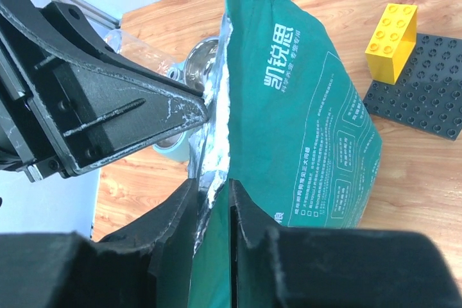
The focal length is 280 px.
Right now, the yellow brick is 31.3 cm from the gripper tips.
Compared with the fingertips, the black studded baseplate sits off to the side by 29.9 cm to the right.
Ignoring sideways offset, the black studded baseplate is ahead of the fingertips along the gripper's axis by 21.8 cm.
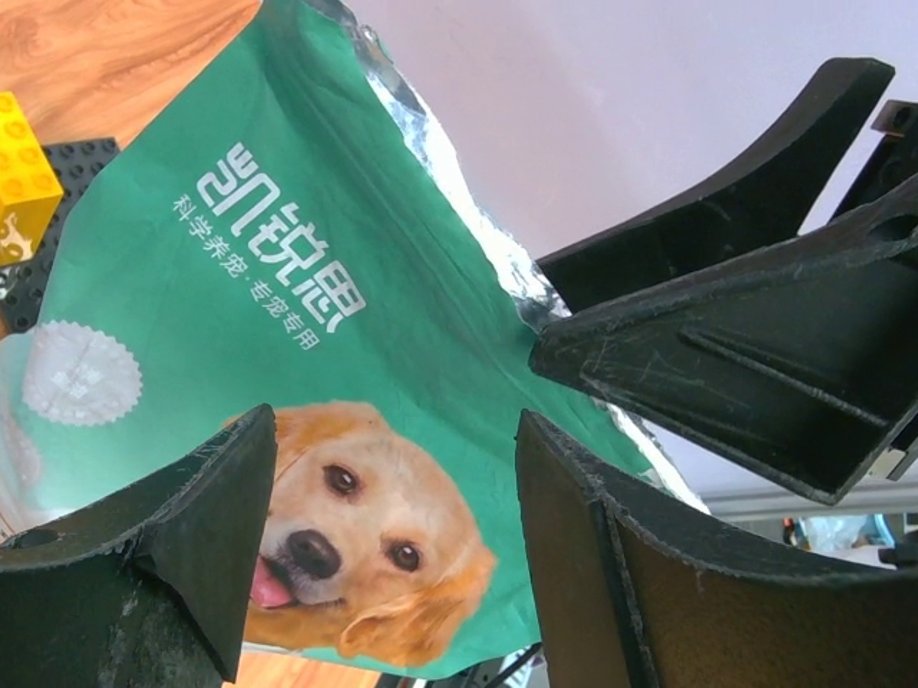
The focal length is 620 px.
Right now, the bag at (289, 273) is 6.6 cm from the gripper tips.
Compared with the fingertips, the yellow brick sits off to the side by 21.2 cm to the left.
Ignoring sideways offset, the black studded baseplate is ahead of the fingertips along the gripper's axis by 21.2 cm.
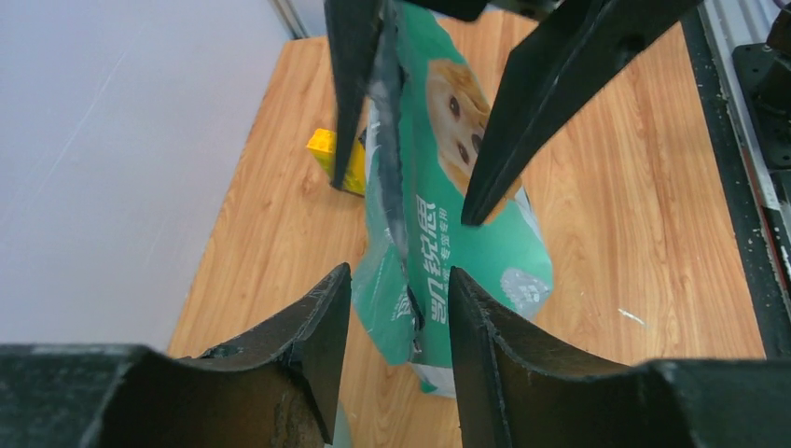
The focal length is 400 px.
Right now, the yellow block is 40.9 cm from the gripper tips.
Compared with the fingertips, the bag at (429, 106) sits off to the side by 1.7 cm to the right.
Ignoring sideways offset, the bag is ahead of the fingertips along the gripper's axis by 12.5 cm.
